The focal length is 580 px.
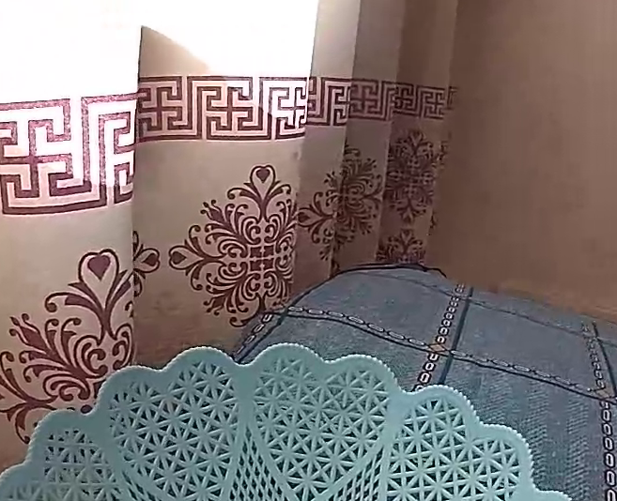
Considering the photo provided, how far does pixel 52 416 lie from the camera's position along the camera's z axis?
211 mm

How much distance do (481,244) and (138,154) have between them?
3.270ft

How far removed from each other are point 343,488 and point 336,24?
1.466 feet

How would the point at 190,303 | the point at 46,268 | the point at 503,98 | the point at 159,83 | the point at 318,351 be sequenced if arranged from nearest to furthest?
the point at 46,268 → the point at 318,351 → the point at 159,83 → the point at 190,303 → the point at 503,98

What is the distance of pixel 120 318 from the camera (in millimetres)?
268

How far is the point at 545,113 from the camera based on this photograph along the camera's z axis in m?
1.15

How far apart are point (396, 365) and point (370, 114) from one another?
391 mm

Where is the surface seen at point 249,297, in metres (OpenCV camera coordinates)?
(-0.049, 0.039, 0.477)

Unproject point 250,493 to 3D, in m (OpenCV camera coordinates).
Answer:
(-0.028, 0.113, 0.253)

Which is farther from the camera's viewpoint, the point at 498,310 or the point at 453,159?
the point at 453,159

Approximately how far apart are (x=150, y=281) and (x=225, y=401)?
216 millimetres

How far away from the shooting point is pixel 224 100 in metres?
0.42

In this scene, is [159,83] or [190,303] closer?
[159,83]

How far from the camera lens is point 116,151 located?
244mm

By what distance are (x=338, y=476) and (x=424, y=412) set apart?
5.2 centimetres

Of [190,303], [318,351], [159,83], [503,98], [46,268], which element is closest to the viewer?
[46,268]

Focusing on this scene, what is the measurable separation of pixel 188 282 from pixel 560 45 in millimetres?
1002

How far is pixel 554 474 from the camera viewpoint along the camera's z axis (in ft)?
0.94

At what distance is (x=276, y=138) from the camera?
444 millimetres

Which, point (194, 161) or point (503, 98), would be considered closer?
point (194, 161)

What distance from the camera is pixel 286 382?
27.8cm

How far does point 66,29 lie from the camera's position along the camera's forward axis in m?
0.22

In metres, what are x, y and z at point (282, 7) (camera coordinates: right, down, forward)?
(-0.022, -0.192, 0.425)
